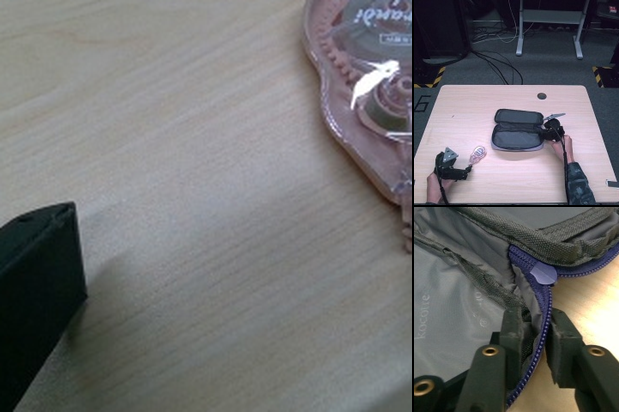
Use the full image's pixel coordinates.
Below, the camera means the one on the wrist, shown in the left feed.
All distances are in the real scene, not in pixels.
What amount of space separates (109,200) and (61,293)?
0.120 ft

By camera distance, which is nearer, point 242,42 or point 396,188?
point 396,188

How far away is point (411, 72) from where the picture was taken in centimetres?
10.4

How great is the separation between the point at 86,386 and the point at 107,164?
56 mm

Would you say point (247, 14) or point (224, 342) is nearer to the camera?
point (224, 342)

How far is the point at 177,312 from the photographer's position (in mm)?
98

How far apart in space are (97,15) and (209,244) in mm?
92

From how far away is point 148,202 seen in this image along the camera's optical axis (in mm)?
111

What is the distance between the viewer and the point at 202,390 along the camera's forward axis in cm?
9.0

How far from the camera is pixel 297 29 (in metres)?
0.133

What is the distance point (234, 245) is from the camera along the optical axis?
10.4 centimetres

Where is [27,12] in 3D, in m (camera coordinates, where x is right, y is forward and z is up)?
(-0.061, 0.147, 0.067)

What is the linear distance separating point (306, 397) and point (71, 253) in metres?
0.058

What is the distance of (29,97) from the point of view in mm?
130

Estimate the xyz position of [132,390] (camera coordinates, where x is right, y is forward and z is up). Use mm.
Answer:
(-16, 92, -40)

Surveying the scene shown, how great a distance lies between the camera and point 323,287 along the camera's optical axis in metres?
0.097
